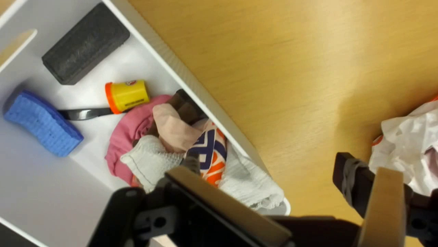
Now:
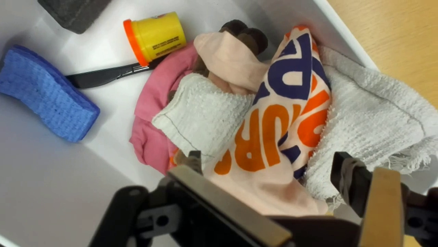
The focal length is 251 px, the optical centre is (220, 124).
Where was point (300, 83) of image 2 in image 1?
[204, 161]
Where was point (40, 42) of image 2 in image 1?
[41, 85]
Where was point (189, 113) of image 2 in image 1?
[143, 159]
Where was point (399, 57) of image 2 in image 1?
[304, 118]
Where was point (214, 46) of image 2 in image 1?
[163, 120]
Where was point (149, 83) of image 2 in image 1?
[122, 122]
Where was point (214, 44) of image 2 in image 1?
[163, 118]
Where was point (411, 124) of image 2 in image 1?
[261, 188]
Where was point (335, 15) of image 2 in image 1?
[223, 129]
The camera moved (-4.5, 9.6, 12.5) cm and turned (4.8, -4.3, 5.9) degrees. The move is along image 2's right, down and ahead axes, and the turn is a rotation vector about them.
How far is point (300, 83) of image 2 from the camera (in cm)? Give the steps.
Match in image 1: (204, 161)
Lens distortion: small
Corrected for the turn = (204, 161) rotated by (-4.8, 4.3, -5.9) degrees = (228, 183)
Disparity in y = 183 - 83 = 100 px
Pixels from centre = 183 - 124 = 59 px
Depth = (focal length × move down - pixels from centre × move ahead) / disparity = (251 × 9.6 - 59 × 12.5) / 100 = (2409.6 - 737.5) / 100 = 1672.1 / 100 = 16.7 cm
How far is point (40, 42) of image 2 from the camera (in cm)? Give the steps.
Match in image 1: (41, 85)
Lens distortion: small
Corrected for the turn = (41, 85) rotated by (-4.8, 4.3, -5.9) degrees = (67, 124)
Disparity in y = 124 - 42 = 82 px
Pixels from centre = 124 - 124 = 0 px
Depth = (focal length × move down - pixels from centre × move ahead) / disparity = (251 × 9.6 - 0 × 12.5) / 82 = (2409.6 - 0) / 82 = 2409.6 / 82 = 29.4 cm
